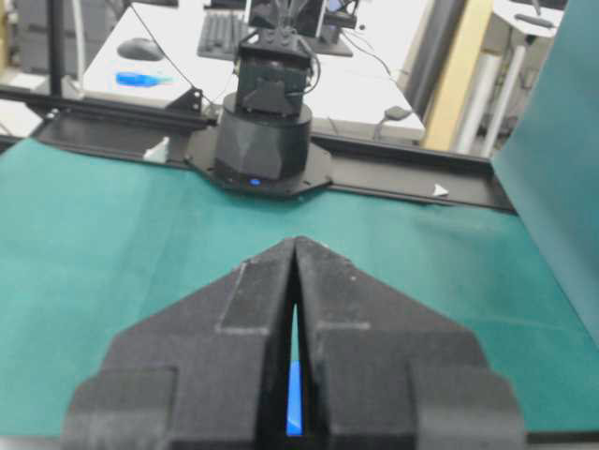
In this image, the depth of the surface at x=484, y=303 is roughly 558 mm.
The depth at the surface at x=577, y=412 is 451 mm.
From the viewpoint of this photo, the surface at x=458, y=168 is 838 mm away.
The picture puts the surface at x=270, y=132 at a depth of 636 mm.
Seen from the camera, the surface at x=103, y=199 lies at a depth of 629 mm.
